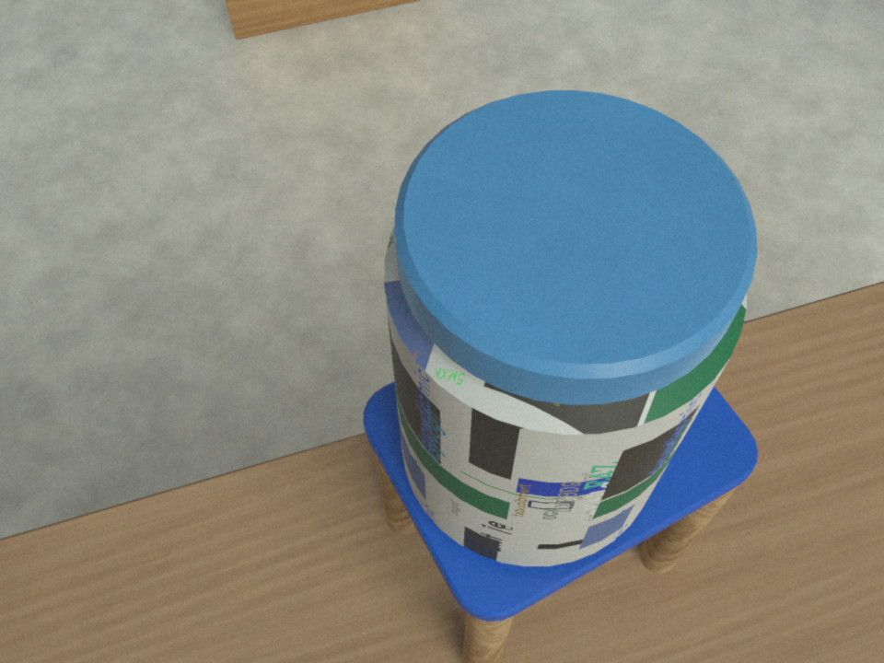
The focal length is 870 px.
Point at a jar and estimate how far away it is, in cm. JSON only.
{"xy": [559, 316], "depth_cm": 16.5}
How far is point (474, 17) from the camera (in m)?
1.460
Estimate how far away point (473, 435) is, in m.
0.188
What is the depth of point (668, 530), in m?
0.335
